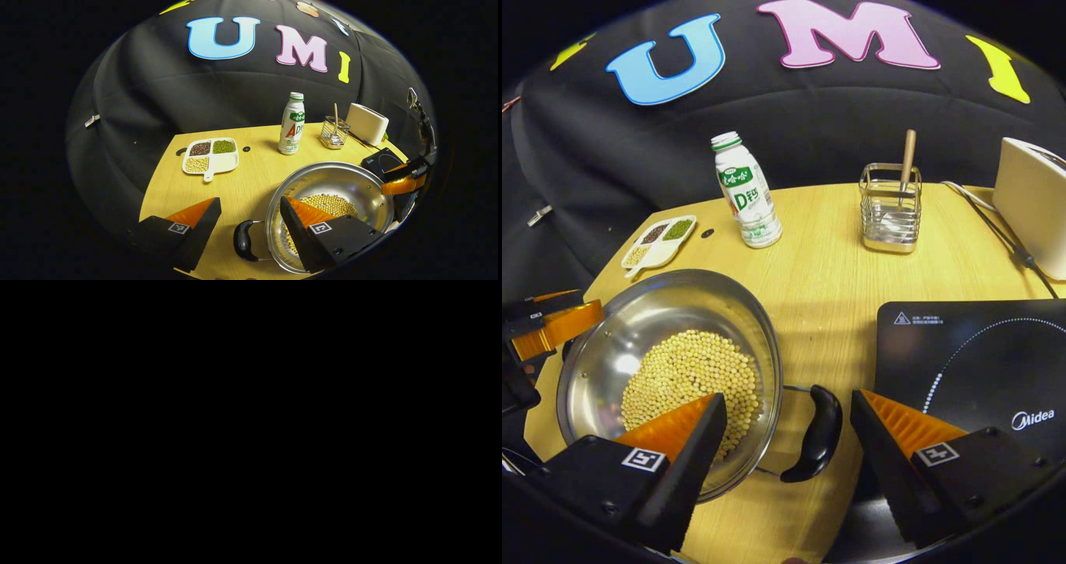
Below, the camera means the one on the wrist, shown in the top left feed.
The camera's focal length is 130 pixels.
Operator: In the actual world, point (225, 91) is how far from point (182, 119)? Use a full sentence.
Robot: The actual distance between point (225, 91) and point (182, 119) is close to 0.21 m.
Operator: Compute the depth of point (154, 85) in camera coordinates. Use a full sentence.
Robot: The depth at point (154, 85) is 0.32 m.
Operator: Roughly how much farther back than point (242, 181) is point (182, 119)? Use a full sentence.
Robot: In this image, point (182, 119) is behind point (242, 181) by roughly 0.17 m.
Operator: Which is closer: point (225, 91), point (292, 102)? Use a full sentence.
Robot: Out of point (225, 91) and point (292, 102), closest to the camera is point (292, 102).
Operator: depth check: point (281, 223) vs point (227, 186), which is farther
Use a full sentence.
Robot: Of point (281, 223) and point (227, 186), the camera is farther from point (227, 186).
